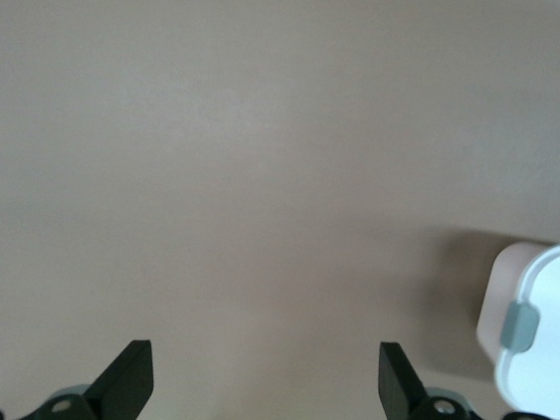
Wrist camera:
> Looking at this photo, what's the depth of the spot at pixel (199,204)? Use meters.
0.656 m from the camera.
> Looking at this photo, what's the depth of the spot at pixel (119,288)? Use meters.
0.687 m from the camera.
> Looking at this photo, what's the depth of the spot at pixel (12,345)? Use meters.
0.719 m from the camera.
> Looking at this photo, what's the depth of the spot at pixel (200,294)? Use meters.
0.675 m from the camera.
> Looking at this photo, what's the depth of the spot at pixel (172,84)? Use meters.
0.638 m from the camera.
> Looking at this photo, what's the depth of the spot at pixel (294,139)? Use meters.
0.630 m from the camera.
